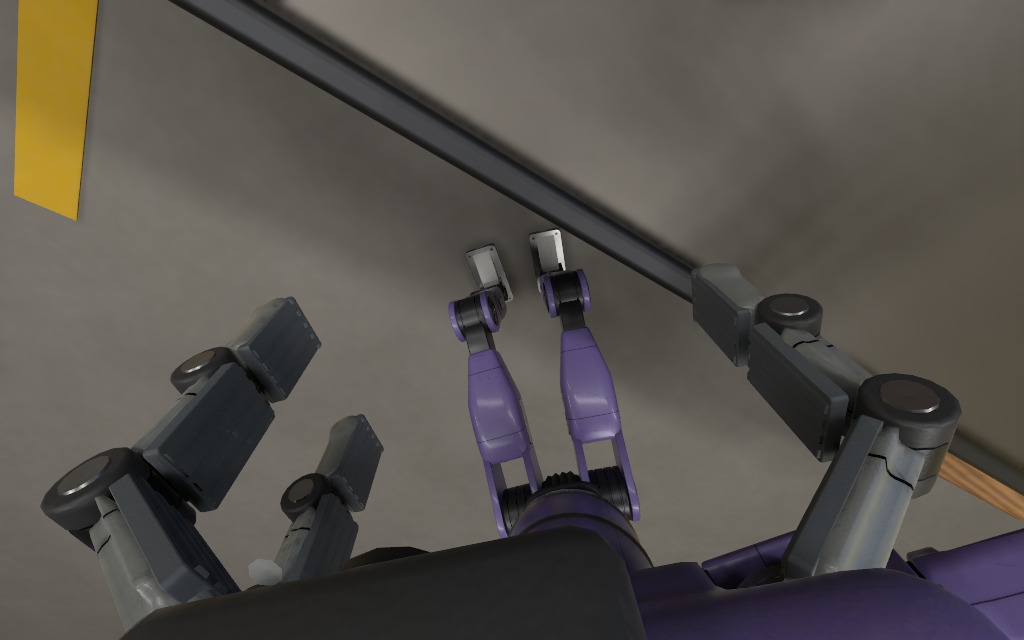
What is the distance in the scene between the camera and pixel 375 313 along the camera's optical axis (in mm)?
1451

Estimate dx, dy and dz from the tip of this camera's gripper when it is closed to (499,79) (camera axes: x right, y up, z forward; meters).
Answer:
(-0.010, 0.207, 0.203)

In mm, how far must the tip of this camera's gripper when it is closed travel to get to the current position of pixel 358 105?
270

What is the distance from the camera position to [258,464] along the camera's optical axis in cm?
178.8

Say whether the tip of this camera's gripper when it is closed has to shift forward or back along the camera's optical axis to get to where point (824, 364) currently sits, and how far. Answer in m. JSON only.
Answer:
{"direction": "back", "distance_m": 0.059}

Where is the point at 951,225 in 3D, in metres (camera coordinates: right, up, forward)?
(0.457, 0.098, 0.445)

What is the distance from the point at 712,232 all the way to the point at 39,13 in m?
1.551

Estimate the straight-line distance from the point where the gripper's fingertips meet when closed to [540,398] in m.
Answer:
1.559

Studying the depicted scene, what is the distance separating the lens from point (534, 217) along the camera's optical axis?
130.8cm

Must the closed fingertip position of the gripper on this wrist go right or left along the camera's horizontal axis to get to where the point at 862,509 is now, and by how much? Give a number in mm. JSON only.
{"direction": "right", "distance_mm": 56}

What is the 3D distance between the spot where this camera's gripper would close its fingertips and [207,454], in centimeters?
9.3

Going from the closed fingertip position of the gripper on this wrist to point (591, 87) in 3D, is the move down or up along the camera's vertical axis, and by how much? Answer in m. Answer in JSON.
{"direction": "up", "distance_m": 0.204}

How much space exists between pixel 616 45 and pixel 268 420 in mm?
374

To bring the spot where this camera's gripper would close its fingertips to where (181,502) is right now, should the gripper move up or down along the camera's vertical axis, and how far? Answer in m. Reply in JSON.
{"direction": "down", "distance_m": 0.033}

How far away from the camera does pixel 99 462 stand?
0.273ft

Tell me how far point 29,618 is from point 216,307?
245.7 cm

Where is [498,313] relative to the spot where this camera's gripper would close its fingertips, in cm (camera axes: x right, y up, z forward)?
(-3.2, 2.2, 86.3)

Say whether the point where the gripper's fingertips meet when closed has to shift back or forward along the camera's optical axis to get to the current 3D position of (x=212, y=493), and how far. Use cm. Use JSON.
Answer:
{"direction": "back", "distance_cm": 6.0}

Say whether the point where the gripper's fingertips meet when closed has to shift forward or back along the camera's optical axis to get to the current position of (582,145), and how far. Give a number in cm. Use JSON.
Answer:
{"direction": "forward", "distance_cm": 23.3}

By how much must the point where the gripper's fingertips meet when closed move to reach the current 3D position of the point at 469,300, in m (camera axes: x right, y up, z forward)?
(-0.091, 0.048, 0.764)
